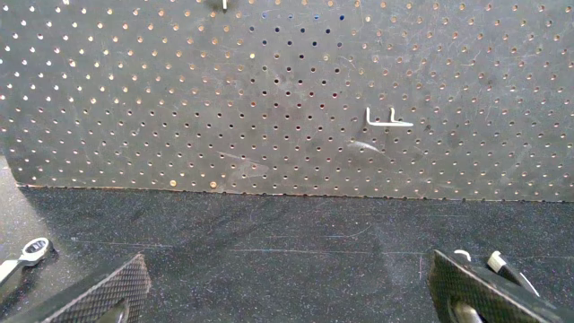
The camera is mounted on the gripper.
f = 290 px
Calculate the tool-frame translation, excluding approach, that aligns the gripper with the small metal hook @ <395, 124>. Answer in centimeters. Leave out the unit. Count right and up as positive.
(+11.5, -3.5)
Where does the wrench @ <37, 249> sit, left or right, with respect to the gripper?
left
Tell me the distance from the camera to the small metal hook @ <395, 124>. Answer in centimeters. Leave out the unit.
33.0
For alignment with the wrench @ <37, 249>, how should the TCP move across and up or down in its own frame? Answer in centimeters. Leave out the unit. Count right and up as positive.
(-25.3, -13.3)
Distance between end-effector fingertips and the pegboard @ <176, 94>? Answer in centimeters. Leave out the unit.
27.9
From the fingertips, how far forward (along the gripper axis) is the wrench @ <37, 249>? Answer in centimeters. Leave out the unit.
13.2
